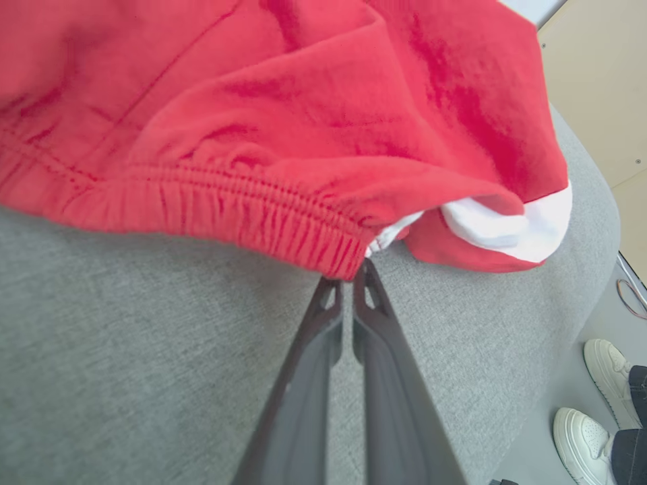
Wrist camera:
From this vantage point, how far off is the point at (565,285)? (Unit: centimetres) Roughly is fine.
It's about 25 centimetres away.

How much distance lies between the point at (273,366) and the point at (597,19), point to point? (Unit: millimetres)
Best guess: 1343 millimetres.

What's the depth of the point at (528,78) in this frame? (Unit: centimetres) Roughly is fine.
I'd estimate 14 centimetres.

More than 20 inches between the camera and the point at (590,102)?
Yes.

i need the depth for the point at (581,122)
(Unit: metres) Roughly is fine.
Approximately 1.02 metres.

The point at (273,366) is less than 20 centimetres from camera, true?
Yes.

